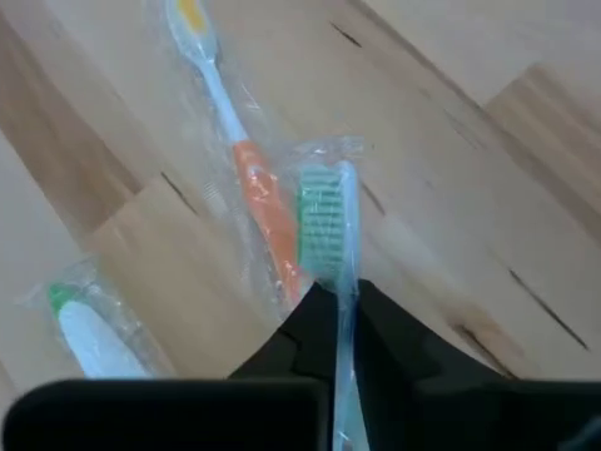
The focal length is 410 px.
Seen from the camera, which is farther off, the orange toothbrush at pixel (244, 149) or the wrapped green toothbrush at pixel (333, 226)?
The orange toothbrush.
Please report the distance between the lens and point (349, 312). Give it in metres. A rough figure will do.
Around 0.09 m.
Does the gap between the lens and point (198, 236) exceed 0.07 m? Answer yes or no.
Yes.
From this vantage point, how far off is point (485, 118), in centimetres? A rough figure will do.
Around 13 cm.
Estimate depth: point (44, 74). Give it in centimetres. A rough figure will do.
Around 16 cm.
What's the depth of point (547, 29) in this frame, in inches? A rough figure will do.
Around 5 in.
